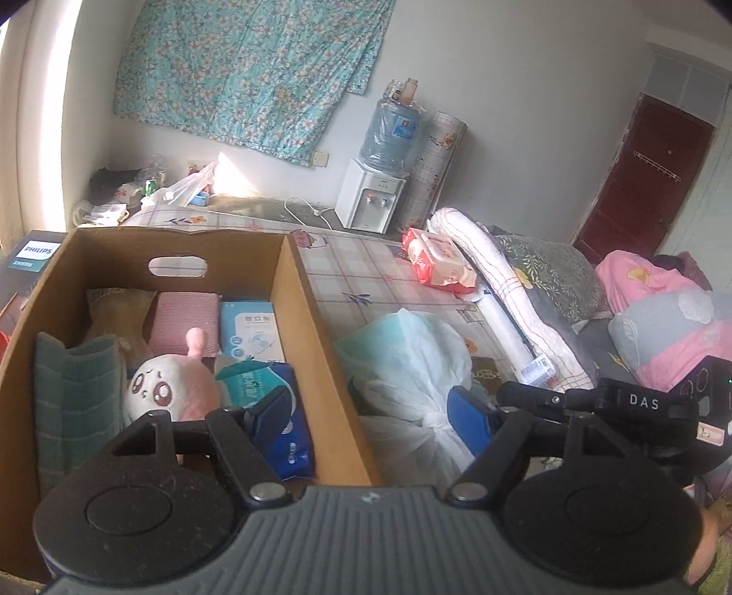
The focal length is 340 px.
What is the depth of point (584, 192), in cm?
250.9
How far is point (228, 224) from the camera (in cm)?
62.1
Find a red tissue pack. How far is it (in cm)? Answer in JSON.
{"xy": [435, 261], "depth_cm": 64.5}
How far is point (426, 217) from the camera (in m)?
2.107
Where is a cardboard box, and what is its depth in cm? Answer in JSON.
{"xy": [303, 320], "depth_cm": 33.1}
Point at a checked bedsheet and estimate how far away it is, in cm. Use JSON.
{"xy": [356, 275], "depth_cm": 61.7}
